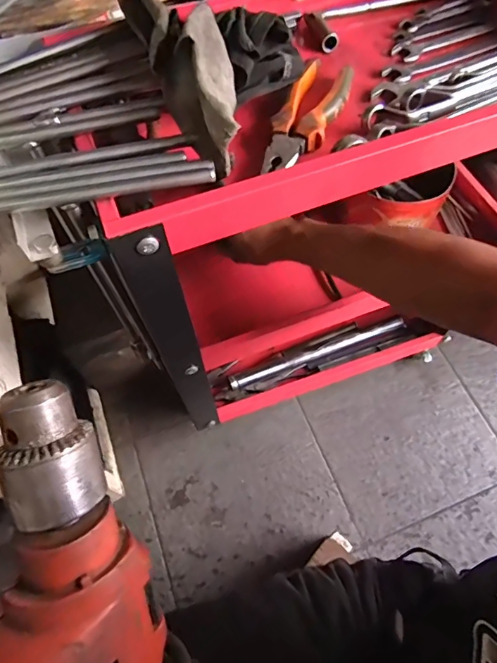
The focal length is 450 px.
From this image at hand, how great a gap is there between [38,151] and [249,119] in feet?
0.584

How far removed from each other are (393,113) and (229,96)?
15.2cm

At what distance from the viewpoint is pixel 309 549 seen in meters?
0.712

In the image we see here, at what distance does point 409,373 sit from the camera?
831mm

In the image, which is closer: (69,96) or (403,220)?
(69,96)

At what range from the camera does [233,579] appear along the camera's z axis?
688 mm

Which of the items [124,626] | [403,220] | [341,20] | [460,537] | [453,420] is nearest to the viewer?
[124,626]

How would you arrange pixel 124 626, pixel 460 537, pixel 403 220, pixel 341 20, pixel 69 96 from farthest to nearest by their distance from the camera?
pixel 460 537, pixel 403 220, pixel 341 20, pixel 69 96, pixel 124 626

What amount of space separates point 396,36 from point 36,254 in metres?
0.427

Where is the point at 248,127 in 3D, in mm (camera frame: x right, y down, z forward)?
(0, -181, 391)

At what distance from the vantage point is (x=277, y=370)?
0.754 meters

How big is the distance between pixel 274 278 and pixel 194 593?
0.479 metres

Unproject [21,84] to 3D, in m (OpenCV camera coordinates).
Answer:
(-0.184, -0.201, 0.360)

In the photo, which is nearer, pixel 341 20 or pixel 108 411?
pixel 341 20

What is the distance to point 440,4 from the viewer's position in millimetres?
485

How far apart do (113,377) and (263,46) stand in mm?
586

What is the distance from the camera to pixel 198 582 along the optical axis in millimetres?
693

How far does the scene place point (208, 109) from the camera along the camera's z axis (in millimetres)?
290

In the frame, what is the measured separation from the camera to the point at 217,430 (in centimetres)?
78.6

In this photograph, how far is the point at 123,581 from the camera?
0.205 metres

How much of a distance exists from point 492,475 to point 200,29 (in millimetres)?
764

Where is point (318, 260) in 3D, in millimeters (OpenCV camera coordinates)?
(77, -78, 483)

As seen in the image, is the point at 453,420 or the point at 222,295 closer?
the point at 222,295
